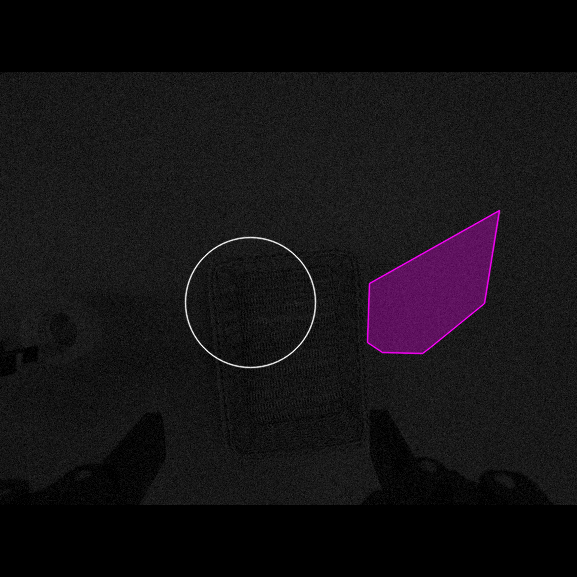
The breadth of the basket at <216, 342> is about 24.3 cm.
